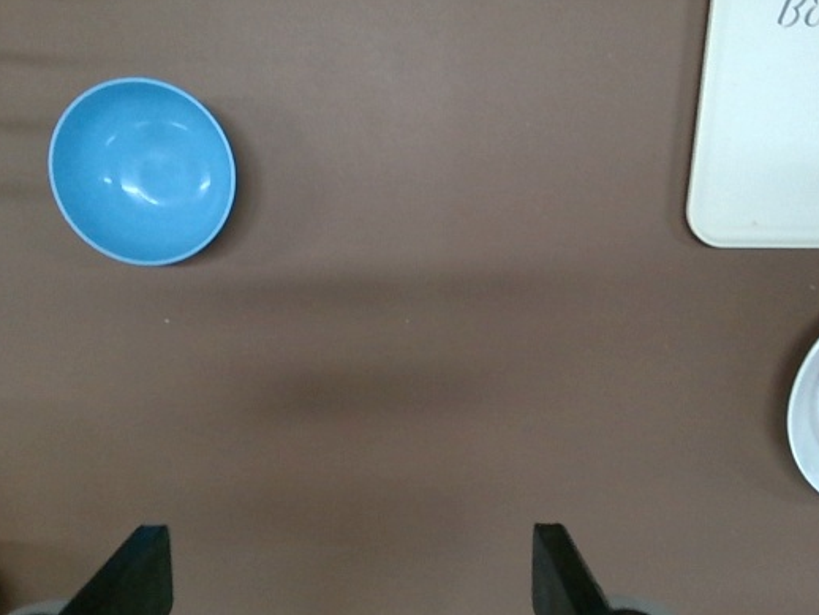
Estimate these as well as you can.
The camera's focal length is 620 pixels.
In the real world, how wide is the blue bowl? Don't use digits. five inches
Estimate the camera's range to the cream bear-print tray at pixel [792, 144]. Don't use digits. twenty inches
